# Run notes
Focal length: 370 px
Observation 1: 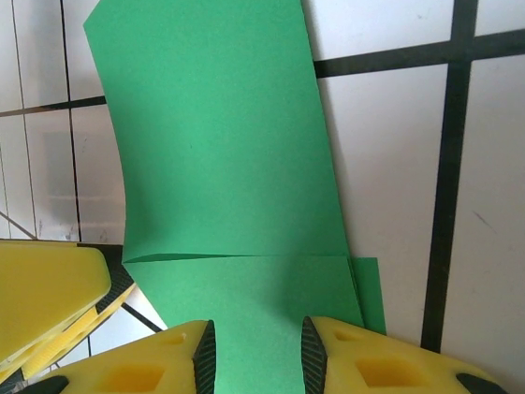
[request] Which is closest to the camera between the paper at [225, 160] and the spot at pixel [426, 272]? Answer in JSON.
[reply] {"estimate": "spot at pixel [426, 272]"}
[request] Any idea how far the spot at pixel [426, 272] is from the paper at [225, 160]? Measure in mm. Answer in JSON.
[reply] {"estimate_mm": 62}
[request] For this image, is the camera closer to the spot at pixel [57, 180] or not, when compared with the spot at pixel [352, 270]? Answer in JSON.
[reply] {"estimate": false}
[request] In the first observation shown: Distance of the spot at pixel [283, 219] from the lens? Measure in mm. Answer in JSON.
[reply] {"estimate_mm": 98}
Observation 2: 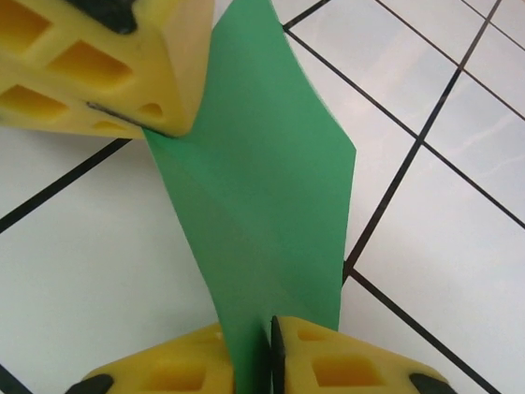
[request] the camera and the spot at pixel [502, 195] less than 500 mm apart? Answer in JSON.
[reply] {"estimate": true}
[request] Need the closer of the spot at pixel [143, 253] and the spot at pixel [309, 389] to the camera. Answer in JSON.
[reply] {"estimate": "spot at pixel [309, 389]"}
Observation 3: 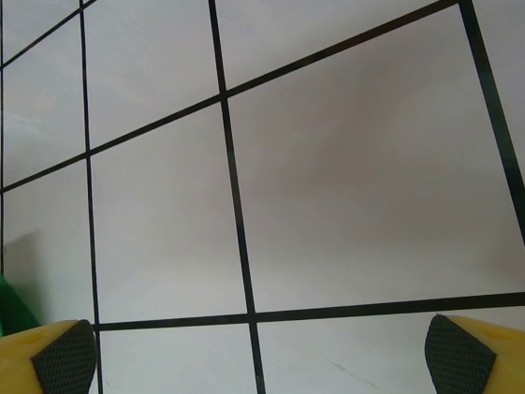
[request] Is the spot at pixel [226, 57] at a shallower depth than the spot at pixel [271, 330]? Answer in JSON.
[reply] {"estimate": false}
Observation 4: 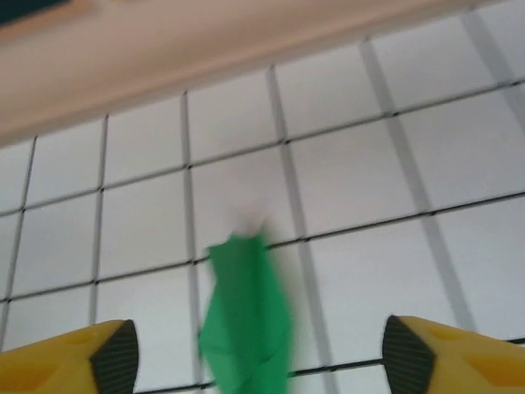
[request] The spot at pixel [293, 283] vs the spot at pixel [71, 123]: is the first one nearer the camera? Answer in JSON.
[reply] {"estimate": true}
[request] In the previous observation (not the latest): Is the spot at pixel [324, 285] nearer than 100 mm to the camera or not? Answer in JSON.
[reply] {"estimate": false}
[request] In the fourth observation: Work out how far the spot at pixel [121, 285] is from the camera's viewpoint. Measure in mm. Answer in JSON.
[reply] {"estimate_mm": 333}
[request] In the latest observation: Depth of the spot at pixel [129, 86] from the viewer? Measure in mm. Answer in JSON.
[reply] {"estimate_mm": 432}
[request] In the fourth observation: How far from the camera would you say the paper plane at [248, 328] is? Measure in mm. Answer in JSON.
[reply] {"estimate_mm": 277}
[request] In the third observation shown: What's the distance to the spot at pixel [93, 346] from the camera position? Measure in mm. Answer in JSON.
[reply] {"estimate_mm": 92}
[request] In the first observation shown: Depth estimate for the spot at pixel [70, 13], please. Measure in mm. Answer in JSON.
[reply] {"estimate_mm": 187}
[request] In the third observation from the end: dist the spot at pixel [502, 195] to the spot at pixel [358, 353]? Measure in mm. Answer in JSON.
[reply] {"estimate_mm": 188}
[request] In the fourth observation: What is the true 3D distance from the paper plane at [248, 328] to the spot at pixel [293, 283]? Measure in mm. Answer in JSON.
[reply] {"estimate_mm": 50}
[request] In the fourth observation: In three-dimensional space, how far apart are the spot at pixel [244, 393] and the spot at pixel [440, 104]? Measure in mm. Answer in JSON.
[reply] {"estimate_mm": 291}
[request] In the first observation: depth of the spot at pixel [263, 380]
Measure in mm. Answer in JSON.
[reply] {"estimate_mm": 110}
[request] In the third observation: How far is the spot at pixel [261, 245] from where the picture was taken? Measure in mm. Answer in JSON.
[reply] {"estimate_mm": 155}
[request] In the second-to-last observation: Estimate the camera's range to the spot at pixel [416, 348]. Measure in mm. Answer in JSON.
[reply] {"estimate_mm": 122}
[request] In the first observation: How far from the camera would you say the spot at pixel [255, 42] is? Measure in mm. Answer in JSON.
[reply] {"estimate_mm": 97}
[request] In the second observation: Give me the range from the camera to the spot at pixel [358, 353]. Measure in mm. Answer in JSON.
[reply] {"estimate_mm": 71}
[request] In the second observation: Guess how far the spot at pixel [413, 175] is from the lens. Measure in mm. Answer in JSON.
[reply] {"estimate_mm": 194}
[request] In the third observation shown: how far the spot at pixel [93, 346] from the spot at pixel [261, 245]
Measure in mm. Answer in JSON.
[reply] {"estimate_mm": 78}
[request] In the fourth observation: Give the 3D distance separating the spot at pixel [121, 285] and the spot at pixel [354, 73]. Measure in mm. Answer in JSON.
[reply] {"estimate_mm": 302}
